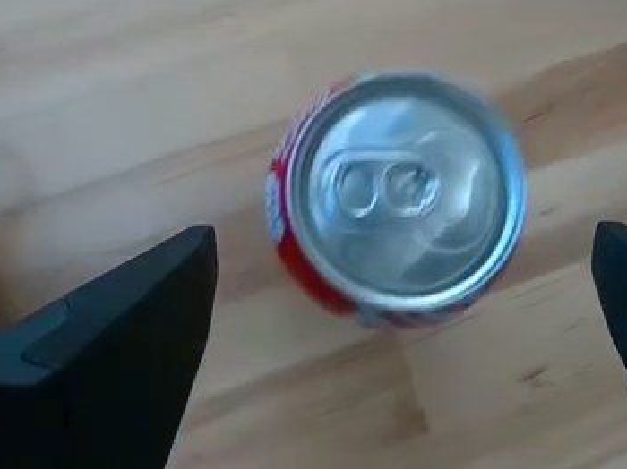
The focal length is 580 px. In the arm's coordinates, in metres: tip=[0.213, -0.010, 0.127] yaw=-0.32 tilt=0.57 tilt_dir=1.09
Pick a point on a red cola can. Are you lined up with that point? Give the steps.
Red cola can: pixel (395, 181)
Going straight down, the gripper lands at: (388, 258)
Gap right in the image ≈ 0.002 m
Gap up in the image ≈ 0.017 m
Image right, in the arm's axes = (cos(yaw), sin(yaw)) = (cos(-0.32), sin(-0.32)) = (0.949, -0.315)
Image up, in the arm's axes = (-sin(yaw), cos(yaw)) = (0.315, 0.949)
Move = gap right × image right + gap up × image up = 0.002 × (0.949, -0.315) + 0.017 × (0.315, 0.949) = (0.007, 0.016) m
New position = tip + move = (0.213, -0.010) + (0.007, 0.016) = (0.220, 0.006) m
Length of the move = √(0.007² + 0.016²) = 0.017 m
Lined up (within 0.02 m)? 0.017 < 0.02, so yes
